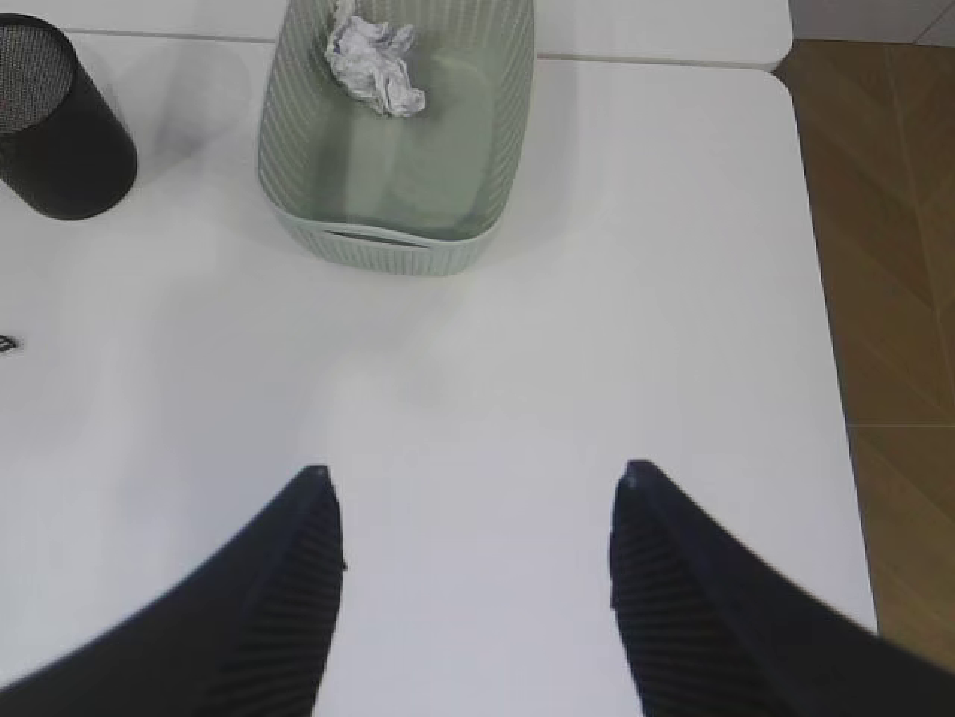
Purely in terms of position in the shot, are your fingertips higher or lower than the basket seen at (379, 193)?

Lower.

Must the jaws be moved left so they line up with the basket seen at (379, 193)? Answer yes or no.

Yes.

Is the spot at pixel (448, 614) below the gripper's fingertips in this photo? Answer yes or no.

Yes.

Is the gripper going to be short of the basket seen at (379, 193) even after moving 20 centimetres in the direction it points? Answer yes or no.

Yes.

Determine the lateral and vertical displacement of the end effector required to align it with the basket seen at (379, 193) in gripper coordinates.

Left by 5.9 centimetres and down by 5.4 centimetres.

